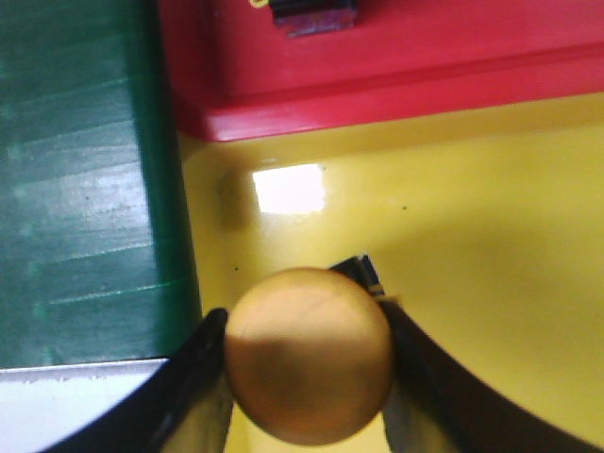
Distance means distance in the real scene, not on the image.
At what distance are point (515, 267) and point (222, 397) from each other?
16.9 centimetres

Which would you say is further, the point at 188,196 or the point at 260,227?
the point at 260,227

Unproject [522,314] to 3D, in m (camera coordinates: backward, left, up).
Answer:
(-0.220, -0.105, -0.046)

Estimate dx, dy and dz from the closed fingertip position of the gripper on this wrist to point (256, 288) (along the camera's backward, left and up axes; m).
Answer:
(0.016, 0.012, 0.016)

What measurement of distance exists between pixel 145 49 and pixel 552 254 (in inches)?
7.68

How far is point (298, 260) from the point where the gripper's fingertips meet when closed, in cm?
11.5

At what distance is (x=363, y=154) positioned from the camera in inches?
8.76

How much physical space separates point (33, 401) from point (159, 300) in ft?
0.50

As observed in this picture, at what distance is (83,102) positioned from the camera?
0.553 feet

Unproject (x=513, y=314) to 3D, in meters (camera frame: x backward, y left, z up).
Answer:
(-0.220, -0.101, -0.047)

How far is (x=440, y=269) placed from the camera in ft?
0.73

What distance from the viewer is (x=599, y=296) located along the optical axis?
8.46 inches

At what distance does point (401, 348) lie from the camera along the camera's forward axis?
0.303 ft

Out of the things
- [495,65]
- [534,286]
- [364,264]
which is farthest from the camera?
[534,286]

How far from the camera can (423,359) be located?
8.6 cm

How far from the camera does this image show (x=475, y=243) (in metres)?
0.22

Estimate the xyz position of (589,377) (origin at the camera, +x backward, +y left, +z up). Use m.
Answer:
(-0.217, -0.135, -0.075)

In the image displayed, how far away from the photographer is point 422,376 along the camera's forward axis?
0.08m

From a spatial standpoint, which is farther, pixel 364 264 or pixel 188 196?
pixel 188 196

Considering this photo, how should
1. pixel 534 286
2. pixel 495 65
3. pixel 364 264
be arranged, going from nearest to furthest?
pixel 364 264 → pixel 495 65 → pixel 534 286

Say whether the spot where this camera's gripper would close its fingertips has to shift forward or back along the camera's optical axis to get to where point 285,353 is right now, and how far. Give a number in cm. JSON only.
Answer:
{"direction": "back", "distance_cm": 2.2}

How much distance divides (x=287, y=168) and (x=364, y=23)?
0.253 ft

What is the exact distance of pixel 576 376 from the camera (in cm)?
21.8

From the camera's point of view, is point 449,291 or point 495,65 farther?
point 449,291

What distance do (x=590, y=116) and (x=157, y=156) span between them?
0.605 ft

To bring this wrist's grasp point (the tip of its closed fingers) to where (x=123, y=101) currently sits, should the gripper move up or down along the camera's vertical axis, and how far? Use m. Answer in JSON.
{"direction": "up", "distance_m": 0.073}

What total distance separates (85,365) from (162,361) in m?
0.03
